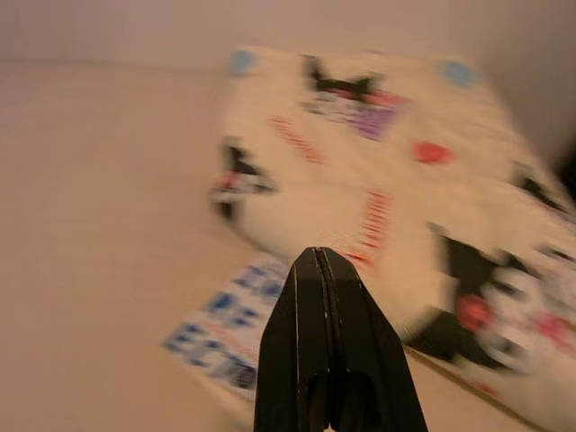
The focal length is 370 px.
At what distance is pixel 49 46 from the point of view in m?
0.869

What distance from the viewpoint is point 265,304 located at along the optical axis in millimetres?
461

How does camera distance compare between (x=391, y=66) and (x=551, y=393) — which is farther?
(x=391, y=66)

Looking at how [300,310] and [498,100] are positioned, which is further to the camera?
[498,100]

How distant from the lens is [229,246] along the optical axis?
524 mm

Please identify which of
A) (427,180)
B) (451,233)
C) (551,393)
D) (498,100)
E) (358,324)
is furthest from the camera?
(498,100)

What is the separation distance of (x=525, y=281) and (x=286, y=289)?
0.439 meters

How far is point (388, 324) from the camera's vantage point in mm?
80

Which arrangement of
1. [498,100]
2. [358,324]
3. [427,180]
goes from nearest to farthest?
[358,324], [427,180], [498,100]

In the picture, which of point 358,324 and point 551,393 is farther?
point 551,393

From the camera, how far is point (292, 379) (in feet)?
0.217

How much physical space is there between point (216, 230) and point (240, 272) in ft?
0.271

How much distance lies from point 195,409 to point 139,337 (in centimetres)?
10.6

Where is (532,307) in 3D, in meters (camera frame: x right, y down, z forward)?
(0.268, 0.106, 0.406)

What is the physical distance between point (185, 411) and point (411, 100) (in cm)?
73.3

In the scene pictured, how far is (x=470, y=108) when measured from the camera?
2.639ft

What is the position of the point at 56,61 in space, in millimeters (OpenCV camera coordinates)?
(-557, -358, 880)

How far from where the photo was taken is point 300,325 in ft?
0.248

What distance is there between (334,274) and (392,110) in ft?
2.516

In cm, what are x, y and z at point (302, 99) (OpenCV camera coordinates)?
(2.9, -23.3, 77.1)

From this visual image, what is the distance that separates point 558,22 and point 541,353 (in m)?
0.827

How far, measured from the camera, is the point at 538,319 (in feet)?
1.300

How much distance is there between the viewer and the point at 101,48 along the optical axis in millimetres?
871
